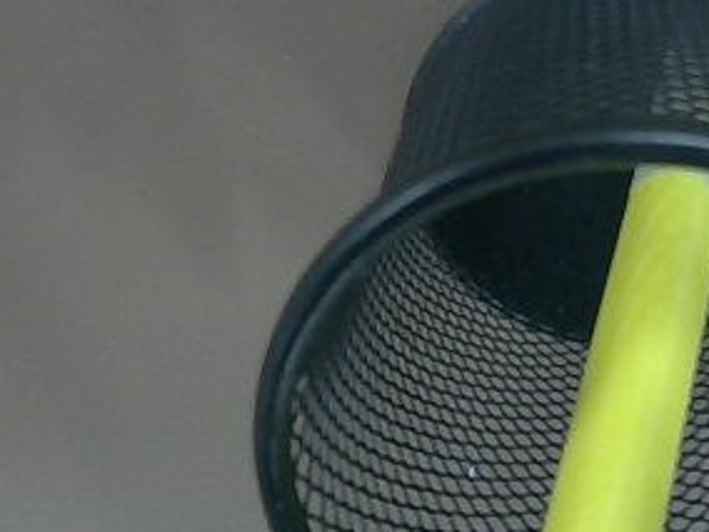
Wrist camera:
Operator: Is the surface at (x=275, y=388) farther from the camera than the surface at (x=225, y=405), or is it the other way around?
Robot: surface at (x=225, y=405)
Operator: How far is the surface at (x=275, y=388) away from the surface at (x=510, y=295)? (in centimeters) Number only.
Robot: 8.4
Operator: How far apart are the surface at (x=672, y=383) and the surface at (x=173, y=111) in real space, point to point? (in centimeters) Number only.
Robot: 11.9
Operator: Report the depth value at the surface at (x=161, y=193). (in centimeters) Number only.
Robot: 24.1
Operator: Give an estimate of the distance between the surface at (x=103, y=440) and the surface at (x=225, y=405). (in centimeters) Number only.
Robot: 3.0
